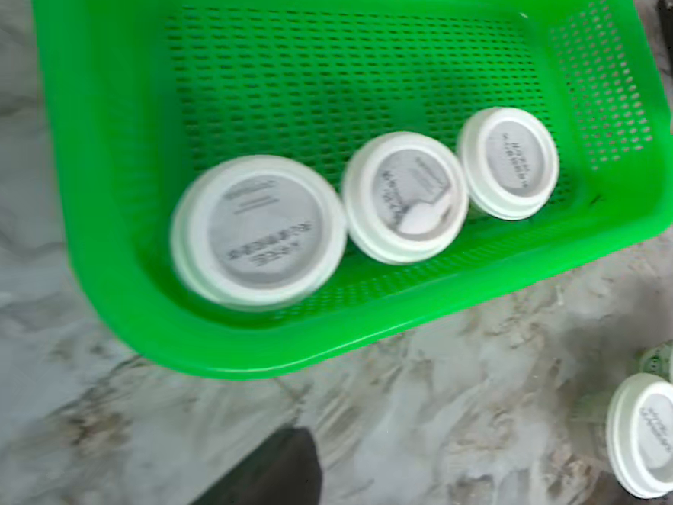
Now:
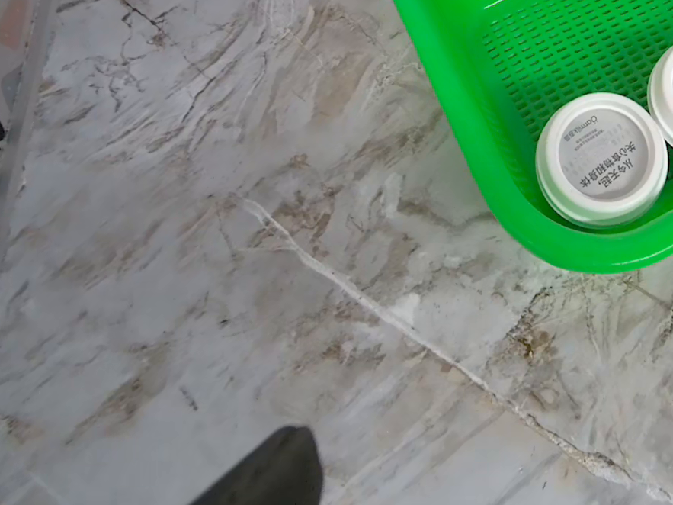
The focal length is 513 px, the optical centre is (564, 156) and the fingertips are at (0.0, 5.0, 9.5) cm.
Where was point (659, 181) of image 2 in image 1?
[323, 275]
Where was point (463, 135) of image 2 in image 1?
[66, 147]
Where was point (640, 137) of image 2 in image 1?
[318, 220]
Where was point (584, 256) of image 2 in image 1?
[193, 352]
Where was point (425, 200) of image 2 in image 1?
out of view
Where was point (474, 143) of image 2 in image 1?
[81, 163]
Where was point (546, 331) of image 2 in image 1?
[120, 412]
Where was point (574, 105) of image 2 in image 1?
[251, 163]
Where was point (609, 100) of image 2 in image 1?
[295, 171]
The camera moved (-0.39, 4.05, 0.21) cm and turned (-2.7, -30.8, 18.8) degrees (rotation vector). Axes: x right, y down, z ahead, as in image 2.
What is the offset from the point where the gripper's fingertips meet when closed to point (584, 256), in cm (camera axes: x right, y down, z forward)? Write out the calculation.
Same point in image 1: (193, 352)
Lens distortion: small
With the camera's turn undone = (193, 352) rotated by (2.7, 30.8, -18.8) degrees = (578, 344)
Disparity in y = 344 − 256 = 88 px
Pixels from centre = 344 − 156 = 188 px
Depth = (focal length × move down − pixels from centre × move ahead) / disparity = (513 × 4.05 − 188 × 0.21) / 88 = (2077.65 − 39.48) / 88 = 2038.17 / 88 = 23.2 cm
Right of the camera ≈ 0.9 cm
Down from the camera ≈ 4.2 cm
From the fingertips = (right, down, depth) − fingertips = (0.9, 4.2, 23.2) − (0.0, 5.0, 9.5) = (0.9, -0.8, 13.7) cm
Would closing now pinch that exact spot? no
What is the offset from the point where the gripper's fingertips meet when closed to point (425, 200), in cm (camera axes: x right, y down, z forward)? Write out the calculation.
Same point in image 1: out of view, so can't triangulate
Depth ≈ 34.7 cm
Right of the camera ≈ -9.4 cm
Down from the camera ≈ 2.8 cm
From the fingertips = (right, down, depth) − fingertips = (-9.4, 2.8, 34.7) − (0.0, 5.0, 9.5) = (-9.4, -2.2, 25.2) cm
Would closing now pinch that exact spot? no
